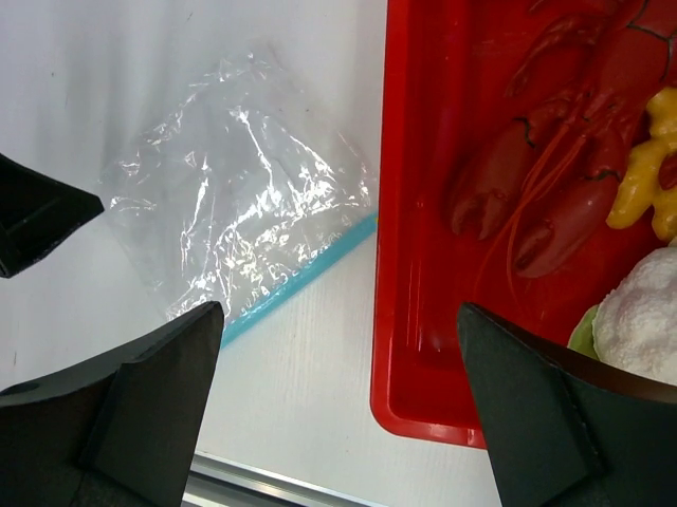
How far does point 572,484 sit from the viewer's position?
7.6 centimetres

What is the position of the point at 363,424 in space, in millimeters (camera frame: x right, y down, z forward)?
(17, 137, 340)

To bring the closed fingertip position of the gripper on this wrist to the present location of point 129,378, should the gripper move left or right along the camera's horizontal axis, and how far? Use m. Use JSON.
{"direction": "left", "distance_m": 0.043}

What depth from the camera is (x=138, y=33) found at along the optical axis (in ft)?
1.240

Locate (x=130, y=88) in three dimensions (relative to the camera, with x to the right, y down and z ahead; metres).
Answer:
(-0.198, -0.159, 0.384)

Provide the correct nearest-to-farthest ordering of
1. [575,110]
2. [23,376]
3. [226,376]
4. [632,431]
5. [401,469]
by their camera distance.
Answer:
[632,431]
[575,110]
[401,469]
[226,376]
[23,376]

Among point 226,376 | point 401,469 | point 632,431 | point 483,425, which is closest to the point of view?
point 632,431

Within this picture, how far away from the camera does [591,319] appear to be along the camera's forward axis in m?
0.261

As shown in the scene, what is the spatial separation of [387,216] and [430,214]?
0.077m

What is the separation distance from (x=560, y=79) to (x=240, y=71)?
0.249 metres

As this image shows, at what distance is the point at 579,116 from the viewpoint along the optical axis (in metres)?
0.243

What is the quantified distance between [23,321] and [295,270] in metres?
0.318

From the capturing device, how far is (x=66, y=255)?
1.361 ft

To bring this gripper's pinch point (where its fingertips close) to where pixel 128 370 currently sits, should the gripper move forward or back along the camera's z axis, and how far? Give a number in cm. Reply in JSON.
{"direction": "back", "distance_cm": 6.3}

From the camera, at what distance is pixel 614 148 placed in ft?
0.799

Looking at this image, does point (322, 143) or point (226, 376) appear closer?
point (322, 143)

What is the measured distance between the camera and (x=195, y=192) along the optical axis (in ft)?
1.215

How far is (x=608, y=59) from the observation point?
0.760 feet

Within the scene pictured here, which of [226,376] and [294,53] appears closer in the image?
[294,53]

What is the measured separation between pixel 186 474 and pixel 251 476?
29.4 cm

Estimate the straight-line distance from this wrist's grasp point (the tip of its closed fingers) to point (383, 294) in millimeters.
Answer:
103

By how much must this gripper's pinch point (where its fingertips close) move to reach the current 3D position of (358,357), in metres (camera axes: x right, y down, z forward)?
(0.014, 0.062, 0.188)

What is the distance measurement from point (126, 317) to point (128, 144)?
0.166 meters

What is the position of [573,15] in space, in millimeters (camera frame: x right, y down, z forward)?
(146, -153, 258)

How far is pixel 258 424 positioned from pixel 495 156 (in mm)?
293

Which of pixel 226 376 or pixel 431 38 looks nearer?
pixel 431 38

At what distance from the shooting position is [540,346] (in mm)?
99
